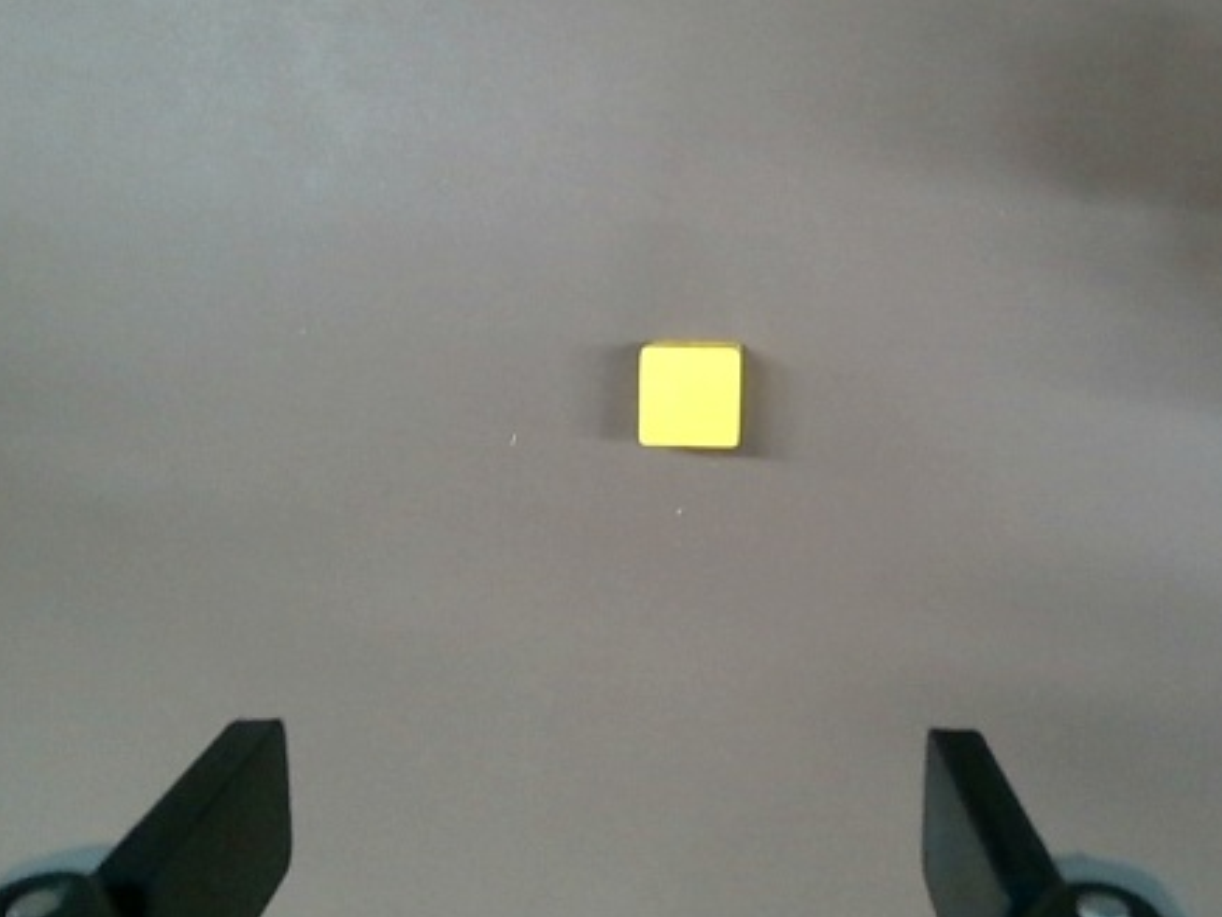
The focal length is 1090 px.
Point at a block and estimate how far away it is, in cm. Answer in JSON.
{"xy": [688, 399], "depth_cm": 53.3}
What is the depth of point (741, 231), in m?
0.575
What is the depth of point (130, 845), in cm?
11.8
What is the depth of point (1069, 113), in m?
0.560
